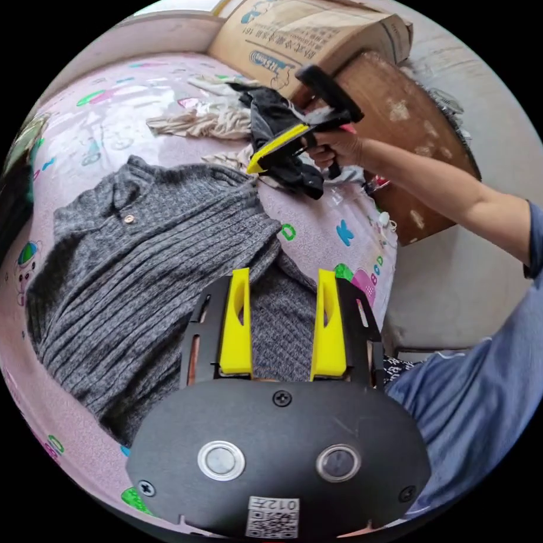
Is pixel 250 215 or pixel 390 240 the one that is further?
pixel 390 240

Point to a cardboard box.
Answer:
(310,27)

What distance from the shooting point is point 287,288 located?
358mm

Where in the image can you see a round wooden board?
(416, 145)

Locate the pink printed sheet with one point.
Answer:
(86, 133)

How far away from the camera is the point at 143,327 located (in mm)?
195

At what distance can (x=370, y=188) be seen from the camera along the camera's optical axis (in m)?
0.803

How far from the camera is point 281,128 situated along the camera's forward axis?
474mm

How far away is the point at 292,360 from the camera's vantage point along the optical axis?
1.032 ft

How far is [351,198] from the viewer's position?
66.7cm

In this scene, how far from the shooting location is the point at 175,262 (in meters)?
0.242

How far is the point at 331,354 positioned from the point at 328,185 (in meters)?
0.640

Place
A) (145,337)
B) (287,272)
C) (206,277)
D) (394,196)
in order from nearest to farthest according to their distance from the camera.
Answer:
(145,337) < (206,277) < (287,272) < (394,196)

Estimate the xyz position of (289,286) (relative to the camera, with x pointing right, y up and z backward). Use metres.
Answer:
(0.039, -0.033, -0.362)

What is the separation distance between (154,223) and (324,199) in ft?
1.705

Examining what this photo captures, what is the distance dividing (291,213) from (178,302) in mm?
358

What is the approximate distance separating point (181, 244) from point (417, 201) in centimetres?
116.7

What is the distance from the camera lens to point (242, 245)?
11.71 inches

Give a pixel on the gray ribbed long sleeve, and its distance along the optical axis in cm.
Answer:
[151, 262], 22.4 cm

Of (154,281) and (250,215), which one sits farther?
(250,215)

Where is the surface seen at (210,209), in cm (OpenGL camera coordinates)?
(-11.6, 11.7, -29.2)
